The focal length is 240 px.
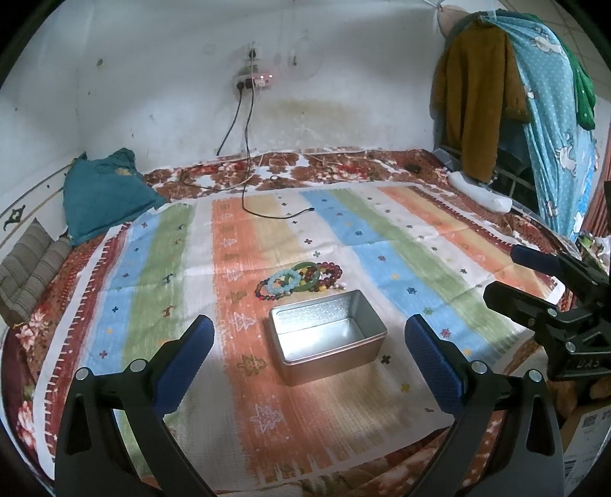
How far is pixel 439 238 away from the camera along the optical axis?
629mm

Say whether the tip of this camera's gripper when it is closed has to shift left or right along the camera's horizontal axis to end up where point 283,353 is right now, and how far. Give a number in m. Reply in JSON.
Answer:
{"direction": "left", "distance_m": 0.031}

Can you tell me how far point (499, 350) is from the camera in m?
0.29

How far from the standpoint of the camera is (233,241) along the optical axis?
56.0 cm

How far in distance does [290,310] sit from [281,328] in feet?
0.13

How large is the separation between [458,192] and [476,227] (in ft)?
1.28

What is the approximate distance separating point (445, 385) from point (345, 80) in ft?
4.27

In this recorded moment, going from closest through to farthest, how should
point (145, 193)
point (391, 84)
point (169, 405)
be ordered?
point (169, 405) < point (145, 193) < point (391, 84)

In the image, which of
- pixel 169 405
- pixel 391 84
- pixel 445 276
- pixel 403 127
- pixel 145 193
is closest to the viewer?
pixel 169 405

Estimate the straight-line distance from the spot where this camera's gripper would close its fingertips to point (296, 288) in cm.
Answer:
31.7

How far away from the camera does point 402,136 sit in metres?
1.23

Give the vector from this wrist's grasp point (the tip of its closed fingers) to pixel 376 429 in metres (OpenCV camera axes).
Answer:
(0.080, 0.176, 0.083)

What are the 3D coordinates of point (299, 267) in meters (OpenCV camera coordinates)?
(-0.022, 0.031, 0.497)

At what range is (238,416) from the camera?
22.6cm

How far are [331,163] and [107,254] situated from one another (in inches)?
39.20

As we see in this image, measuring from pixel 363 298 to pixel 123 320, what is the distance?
43.7cm

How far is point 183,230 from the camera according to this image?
594 millimetres

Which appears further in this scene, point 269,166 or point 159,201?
point 269,166

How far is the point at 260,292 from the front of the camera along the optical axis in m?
0.43

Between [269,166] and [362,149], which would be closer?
[269,166]

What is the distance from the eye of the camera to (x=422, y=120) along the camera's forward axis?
119.5 cm

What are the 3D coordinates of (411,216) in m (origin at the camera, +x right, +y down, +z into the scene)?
(0.344, -0.121, 0.737)

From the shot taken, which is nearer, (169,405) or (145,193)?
(169,405)

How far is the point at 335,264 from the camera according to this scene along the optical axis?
504mm

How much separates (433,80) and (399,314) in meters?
1.49

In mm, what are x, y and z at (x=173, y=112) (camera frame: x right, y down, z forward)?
(-634, -653, 820)

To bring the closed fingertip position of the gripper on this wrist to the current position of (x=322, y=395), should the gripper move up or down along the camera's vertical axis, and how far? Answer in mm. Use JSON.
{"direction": "down", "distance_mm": 153}
